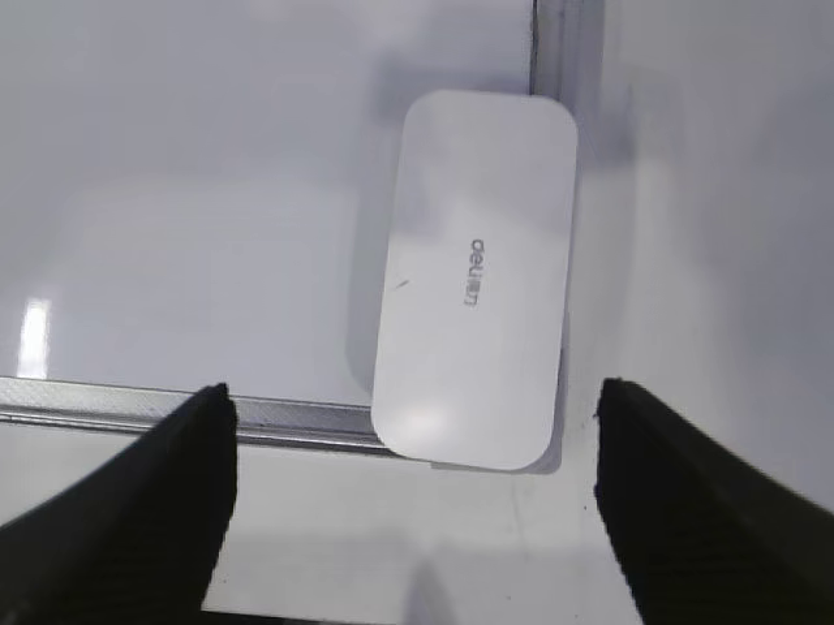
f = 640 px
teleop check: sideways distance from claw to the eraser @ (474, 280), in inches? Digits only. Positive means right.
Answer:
+0.9
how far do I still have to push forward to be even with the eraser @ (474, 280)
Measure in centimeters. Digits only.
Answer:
9.7
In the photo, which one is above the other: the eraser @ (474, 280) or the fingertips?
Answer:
the eraser @ (474, 280)
